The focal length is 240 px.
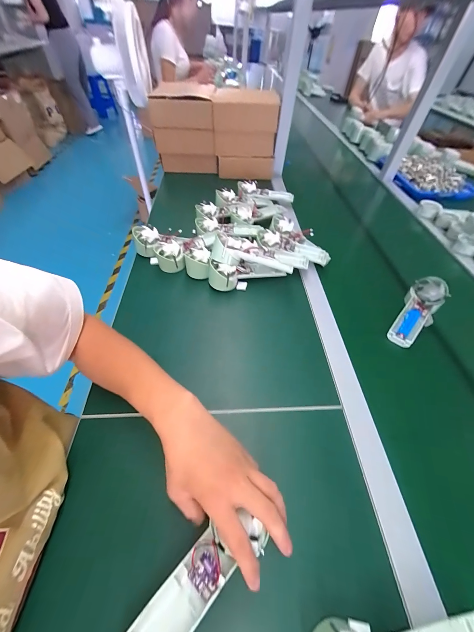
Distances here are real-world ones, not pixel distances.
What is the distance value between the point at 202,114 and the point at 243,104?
12.0 cm

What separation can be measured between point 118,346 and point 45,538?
0.212 meters

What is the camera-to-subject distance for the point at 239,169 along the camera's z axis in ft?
2.835

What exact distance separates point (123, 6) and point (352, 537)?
2.470m

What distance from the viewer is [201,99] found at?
2.223 feet

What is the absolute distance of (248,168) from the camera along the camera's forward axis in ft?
2.800

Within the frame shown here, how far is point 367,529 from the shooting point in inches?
12.65

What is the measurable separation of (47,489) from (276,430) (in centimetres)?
32.7

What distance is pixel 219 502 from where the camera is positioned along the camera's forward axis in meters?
0.229

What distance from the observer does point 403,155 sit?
95.0 cm

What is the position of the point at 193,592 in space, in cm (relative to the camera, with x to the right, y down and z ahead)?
(-4.3, 27.2, 23.7)

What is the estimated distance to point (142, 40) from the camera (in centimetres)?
147.3

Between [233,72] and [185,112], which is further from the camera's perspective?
[233,72]

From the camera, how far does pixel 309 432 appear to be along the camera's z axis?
414 mm

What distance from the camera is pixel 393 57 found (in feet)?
4.100

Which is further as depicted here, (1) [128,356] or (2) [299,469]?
(2) [299,469]

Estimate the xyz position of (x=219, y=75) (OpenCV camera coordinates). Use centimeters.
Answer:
(-14.9, -206.6, 206.5)

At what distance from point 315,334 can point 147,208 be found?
190.8cm

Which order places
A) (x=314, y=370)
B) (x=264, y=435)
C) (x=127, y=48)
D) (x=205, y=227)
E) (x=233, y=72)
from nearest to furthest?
(x=264, y=435) → (x=314, y=370) → (x=205, y=227) → (x=127, y=48) → (x=233, y=72)

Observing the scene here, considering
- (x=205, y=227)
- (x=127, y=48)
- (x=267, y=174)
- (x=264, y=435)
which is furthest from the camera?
(x=127, y=48)

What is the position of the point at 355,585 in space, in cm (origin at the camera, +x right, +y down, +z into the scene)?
(14.8, 33.6, 29.9)

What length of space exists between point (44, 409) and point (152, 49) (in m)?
2.554

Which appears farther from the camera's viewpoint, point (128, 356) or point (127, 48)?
point (127, 48)
